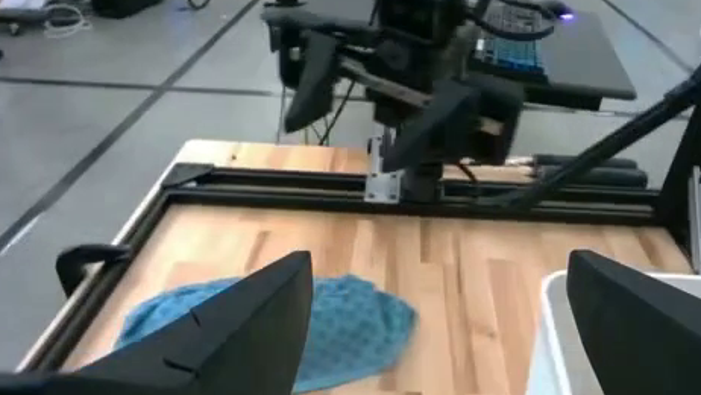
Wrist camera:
How far are you from the cloth @ column 363, row 321? Measure from the fingertips. Answer in cm. Answer: The fingertips are 40.7 cm from the cloth @ column 363, row 321.
